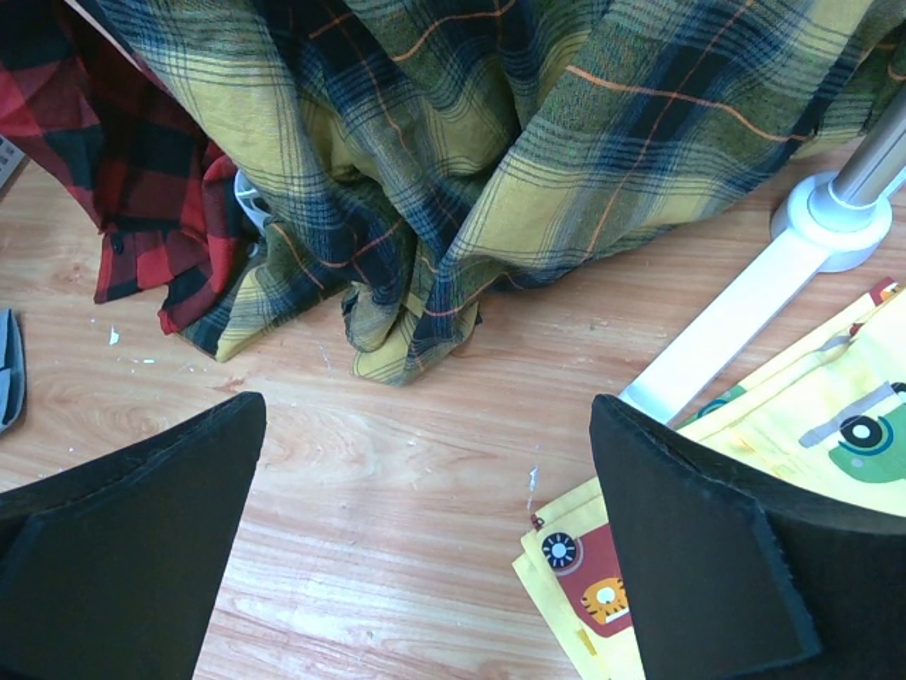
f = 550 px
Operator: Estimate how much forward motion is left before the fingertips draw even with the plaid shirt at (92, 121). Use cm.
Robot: 22.6
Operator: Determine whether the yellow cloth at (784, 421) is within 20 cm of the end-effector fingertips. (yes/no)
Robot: no
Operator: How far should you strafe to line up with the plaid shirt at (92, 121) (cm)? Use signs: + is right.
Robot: -20.6
